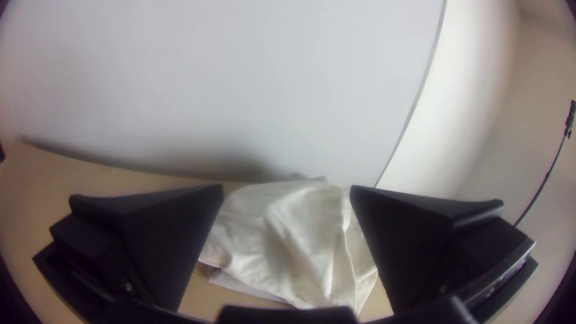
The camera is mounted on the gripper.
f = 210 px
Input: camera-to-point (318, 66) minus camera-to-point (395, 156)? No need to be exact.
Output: -24 centimeters
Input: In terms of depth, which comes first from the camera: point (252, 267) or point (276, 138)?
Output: point (252, 267)
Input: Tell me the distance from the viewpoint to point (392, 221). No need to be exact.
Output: 7 centimeters
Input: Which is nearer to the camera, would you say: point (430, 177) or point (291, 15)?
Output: point (291, 15)
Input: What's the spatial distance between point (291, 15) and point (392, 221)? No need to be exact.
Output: 48 centimeters
